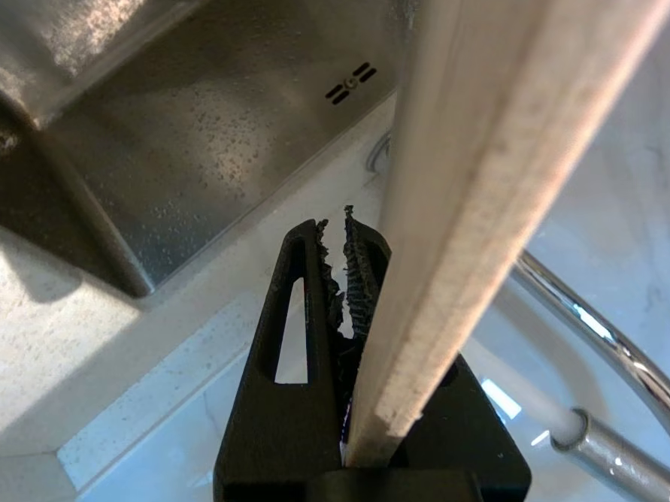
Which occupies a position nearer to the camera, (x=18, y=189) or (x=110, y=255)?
(x=18, y=189)

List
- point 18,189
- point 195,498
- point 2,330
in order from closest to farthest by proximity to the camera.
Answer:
point 2,330 → point 18,189 → point 195,498

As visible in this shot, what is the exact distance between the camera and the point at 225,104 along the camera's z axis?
0.42 metres

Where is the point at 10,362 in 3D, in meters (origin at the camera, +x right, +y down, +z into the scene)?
(-0.197, 0.068, 0.274)

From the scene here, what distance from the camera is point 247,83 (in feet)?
1.40

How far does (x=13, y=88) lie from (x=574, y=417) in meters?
0.46

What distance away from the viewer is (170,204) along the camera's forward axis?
39.8cm

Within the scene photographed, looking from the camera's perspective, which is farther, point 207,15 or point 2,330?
point 207,15

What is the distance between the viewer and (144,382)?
17.04 inches

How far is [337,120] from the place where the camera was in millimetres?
419

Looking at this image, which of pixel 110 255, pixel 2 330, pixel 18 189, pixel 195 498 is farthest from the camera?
pixel 195 498

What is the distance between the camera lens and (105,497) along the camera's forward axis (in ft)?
1.35

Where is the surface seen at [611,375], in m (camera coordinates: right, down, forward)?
(0.234, 0.106, 0.433)

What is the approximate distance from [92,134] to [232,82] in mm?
134

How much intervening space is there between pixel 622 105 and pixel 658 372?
0.29 meters

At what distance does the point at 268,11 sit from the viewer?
447 millimetres

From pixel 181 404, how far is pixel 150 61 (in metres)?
0.32

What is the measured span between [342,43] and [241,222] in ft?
0.62

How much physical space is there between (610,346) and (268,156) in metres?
0.30

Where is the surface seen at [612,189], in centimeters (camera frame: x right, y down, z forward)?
(26.7, -5.9, 49.5)

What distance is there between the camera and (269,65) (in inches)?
17.04

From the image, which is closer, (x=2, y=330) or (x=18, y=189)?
(x=2, y=330)

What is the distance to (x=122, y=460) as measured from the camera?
420 millimetres
